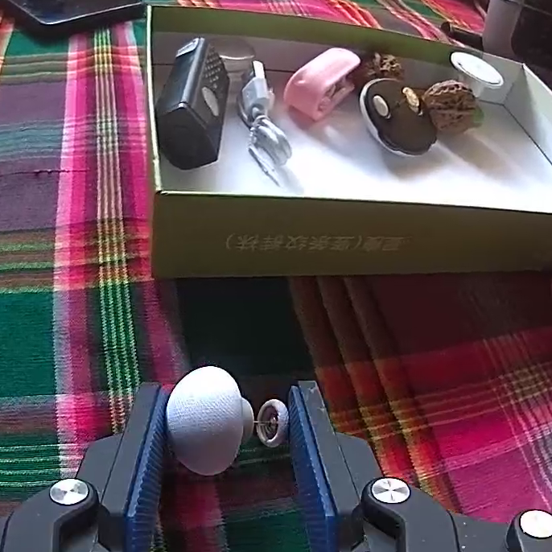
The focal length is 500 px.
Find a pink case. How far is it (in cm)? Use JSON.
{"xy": [323, 81], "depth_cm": 21.3}
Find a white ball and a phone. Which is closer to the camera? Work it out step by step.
White ball: pixel (207, 415), depth ≈ 10.6 cm
Phone: pixel (55, 2), depth ≈ 26.9 cm
Comparison: 10.6 < 26.9
Closer: white ball
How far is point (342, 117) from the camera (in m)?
0.235
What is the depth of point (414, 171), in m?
0.216
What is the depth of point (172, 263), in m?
0.150
